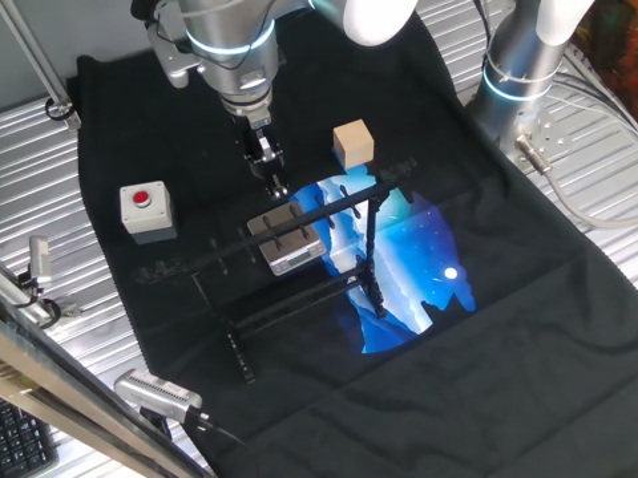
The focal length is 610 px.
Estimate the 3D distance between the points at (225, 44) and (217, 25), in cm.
2.7
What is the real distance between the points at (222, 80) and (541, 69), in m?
0.559
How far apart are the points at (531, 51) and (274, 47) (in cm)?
46.1
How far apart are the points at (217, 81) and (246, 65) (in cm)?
4.8
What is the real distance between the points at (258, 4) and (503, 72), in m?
0.534
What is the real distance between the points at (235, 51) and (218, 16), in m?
0.053
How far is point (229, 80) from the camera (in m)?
0.723
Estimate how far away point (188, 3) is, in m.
0.633
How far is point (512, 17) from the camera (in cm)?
97.4
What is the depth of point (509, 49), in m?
1.006
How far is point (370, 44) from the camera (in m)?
0.660
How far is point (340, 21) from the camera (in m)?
0.640
